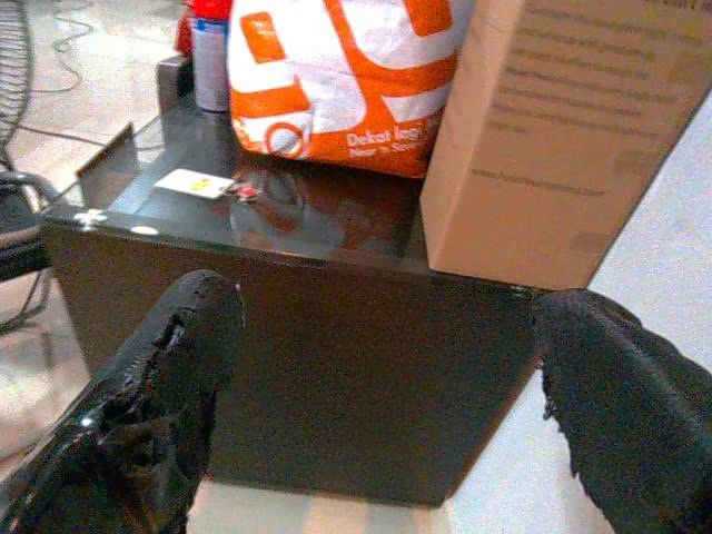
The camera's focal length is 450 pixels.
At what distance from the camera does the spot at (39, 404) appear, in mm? 865
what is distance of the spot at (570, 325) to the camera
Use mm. 88
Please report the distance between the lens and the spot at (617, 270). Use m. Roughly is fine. 0.42
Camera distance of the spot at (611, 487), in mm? 75
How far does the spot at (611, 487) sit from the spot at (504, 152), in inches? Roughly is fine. 13
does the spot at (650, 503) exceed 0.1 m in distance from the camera nope
